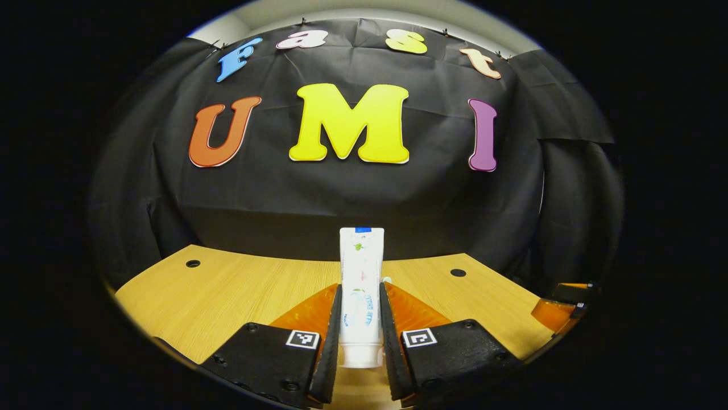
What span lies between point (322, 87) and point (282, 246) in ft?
1.892

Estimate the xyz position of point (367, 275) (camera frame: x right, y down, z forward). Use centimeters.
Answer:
(0.6, 5.6, 12.8)

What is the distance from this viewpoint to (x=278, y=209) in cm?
48.8

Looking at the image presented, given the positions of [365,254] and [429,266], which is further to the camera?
[429,266]

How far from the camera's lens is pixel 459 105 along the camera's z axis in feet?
1.535

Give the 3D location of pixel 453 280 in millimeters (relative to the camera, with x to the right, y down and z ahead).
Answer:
(259, 224, 424)

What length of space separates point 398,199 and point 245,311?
0.506m

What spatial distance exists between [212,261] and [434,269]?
2.306 feet

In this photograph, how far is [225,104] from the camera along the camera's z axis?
407 millimetres

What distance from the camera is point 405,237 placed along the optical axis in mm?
553

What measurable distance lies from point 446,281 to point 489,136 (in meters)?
0.576

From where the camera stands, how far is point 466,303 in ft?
1.031

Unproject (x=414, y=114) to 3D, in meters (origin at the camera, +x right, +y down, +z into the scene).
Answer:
(0.170, -0.331, 0.472)

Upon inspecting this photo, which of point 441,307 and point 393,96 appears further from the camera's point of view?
point 393,96

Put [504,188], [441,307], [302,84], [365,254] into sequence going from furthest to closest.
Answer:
1. [504,188]
2. [302,84]
3. [441,307]
4. [365,254]

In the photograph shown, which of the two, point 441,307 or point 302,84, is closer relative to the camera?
point 441,307

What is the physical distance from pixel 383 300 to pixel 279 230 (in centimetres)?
46.6

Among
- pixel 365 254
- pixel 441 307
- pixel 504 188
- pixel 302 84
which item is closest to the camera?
pixel 365 254

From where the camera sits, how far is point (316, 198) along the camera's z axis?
49.5 centimetres

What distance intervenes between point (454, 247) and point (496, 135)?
0.521 m

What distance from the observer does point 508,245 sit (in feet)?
2.091

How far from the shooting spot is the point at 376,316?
10.2cm

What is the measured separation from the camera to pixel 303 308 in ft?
0.323
